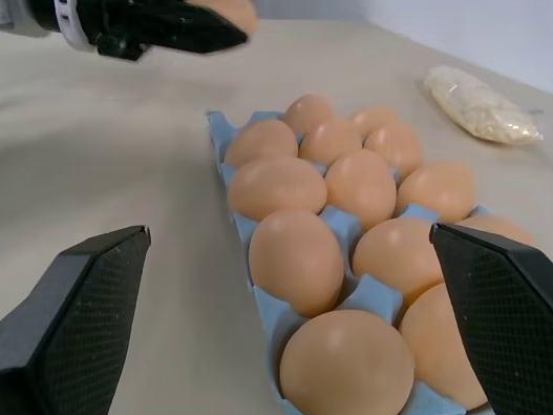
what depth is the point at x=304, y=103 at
Around 296 millimetres.
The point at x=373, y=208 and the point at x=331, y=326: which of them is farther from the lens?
I'd go with the point at x=373, y=208.
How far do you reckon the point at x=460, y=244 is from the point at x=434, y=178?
~156 millimetres
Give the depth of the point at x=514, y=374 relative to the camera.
Roughly 70 millimetres.
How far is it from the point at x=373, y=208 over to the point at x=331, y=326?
Somewhere around 85 millimetres.
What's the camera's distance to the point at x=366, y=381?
It's about 133 millimetres away.
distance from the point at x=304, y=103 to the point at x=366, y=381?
approx 209 millimetres
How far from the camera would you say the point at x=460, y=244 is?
About 91 millimetres.
